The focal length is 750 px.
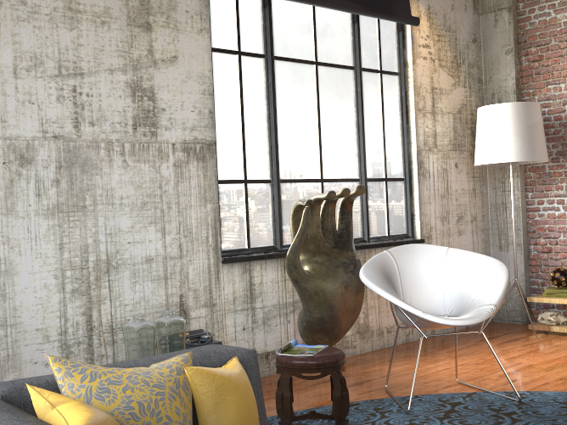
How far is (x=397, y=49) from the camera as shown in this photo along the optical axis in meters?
7.48

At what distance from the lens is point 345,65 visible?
6.93 metres

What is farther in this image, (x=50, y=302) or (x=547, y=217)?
(x=547, y=217)

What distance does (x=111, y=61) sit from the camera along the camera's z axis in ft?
16.8

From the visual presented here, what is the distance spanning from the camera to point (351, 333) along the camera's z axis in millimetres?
6731

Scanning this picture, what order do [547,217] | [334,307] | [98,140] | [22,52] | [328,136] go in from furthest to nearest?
[547,217], [328,136], [334,307], [98,140], [22,52]

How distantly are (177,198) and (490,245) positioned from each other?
13.7 ft

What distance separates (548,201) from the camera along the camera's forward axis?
794cm

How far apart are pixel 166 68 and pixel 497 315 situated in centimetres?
479

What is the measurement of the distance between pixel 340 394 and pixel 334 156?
8.77 feet

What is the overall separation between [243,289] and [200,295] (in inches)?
16.4

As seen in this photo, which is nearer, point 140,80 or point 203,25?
point 140,80

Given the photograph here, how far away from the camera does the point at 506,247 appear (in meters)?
8.19

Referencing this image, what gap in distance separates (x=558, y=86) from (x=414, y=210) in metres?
2.00

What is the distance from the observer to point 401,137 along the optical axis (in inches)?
294

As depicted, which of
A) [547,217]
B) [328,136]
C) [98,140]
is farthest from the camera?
[547,217]

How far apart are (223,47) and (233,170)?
0.97 metres

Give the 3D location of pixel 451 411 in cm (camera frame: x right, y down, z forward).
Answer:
(106, 126, 481)

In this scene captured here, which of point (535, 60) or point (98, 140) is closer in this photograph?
point (98, 140)

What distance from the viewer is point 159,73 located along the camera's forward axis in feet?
17.7

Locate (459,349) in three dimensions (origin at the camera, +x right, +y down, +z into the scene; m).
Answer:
(1.57, 1.23, 6.81)

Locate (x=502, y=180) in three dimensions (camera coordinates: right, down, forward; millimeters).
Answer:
(2337, -345, 8197)

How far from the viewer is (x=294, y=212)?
577 centimetres
